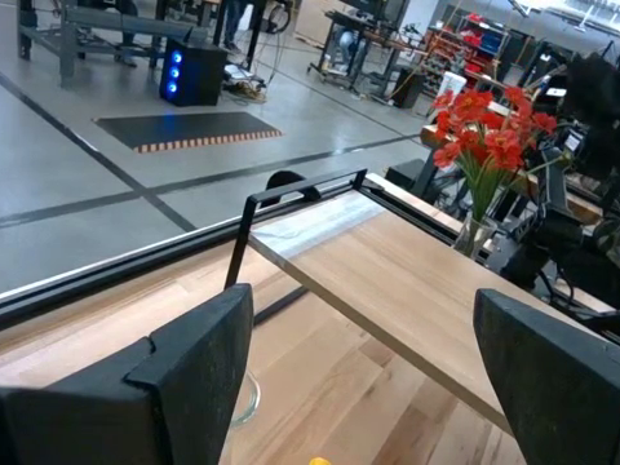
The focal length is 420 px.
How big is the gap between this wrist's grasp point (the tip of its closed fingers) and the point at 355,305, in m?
0.223

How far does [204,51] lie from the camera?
3.245 meters

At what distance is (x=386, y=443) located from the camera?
1.332ft

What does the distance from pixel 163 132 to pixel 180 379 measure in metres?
3.041

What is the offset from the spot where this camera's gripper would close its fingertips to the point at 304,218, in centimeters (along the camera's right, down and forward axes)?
(-2.1, -3.4, 31.4)

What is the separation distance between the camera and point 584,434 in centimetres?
6.7

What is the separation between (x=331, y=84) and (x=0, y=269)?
14.999ft

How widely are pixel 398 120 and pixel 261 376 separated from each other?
5.111m

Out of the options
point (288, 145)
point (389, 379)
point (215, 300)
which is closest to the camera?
point (215, 300)

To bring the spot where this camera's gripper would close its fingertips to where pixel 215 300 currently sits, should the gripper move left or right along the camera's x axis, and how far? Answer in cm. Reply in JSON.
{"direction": "left", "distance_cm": 3.7}

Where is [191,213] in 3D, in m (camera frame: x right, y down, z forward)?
(-0.595, -0.095, 2.154)

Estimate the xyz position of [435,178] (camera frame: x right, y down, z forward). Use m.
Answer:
(0.609, -0.259, 1.995)

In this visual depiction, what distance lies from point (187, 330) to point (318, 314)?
0.471 metres

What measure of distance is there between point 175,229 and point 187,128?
4.222 feet

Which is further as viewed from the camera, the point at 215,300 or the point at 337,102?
the point at 337,102

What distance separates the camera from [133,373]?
63 mm

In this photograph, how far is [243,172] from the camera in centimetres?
275.4

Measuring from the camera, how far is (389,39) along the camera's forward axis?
178.60 inches

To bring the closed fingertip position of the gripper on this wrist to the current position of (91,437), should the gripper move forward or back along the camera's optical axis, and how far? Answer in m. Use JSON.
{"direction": "back", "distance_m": 0.060}

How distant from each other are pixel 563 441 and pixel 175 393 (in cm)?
6.9

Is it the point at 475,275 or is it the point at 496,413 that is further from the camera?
the point at 475,275

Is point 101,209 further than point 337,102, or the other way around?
point 337,102

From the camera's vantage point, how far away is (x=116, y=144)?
2536 millimetres

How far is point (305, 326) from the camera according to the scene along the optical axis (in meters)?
0.516

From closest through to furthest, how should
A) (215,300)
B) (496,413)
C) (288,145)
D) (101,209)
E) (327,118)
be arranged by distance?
1. (215,300)
2. (496,413)
3. (101,209)
4. (288,145)
5. (327,118)

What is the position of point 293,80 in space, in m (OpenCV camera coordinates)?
(-0.193, -1.868, 5.177)

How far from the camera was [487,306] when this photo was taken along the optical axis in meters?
0.101
